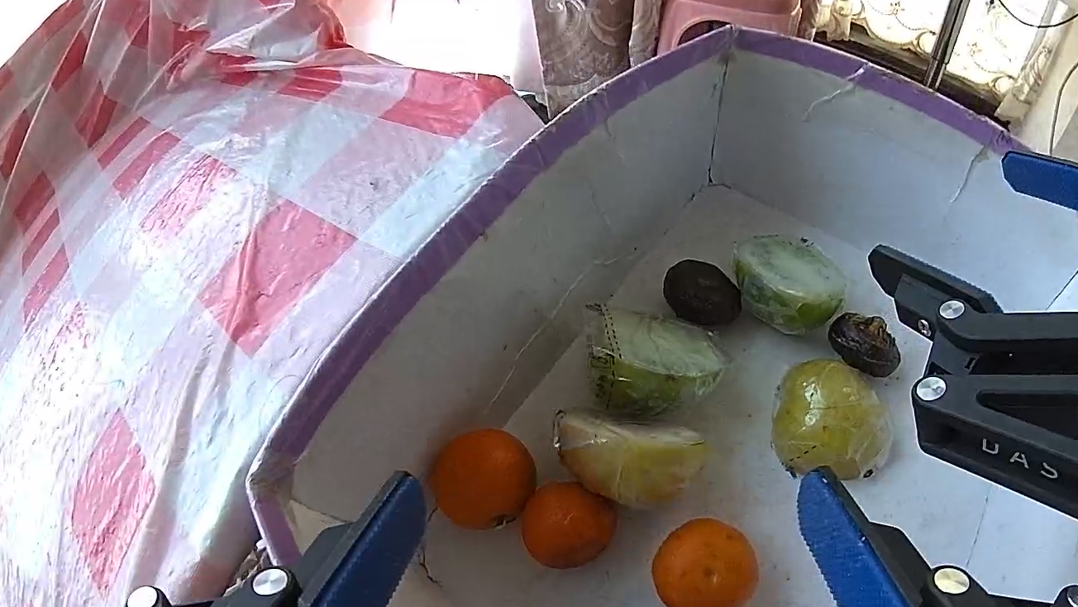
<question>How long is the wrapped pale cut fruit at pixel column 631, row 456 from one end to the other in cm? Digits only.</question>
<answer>5.5</answer>
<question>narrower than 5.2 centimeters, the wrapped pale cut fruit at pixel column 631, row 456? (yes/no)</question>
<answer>Yes</answer>
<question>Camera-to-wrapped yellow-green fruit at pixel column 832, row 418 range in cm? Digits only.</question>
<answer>21.0</answer>
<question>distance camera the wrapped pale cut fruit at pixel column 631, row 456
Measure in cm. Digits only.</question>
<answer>18.3</answer>
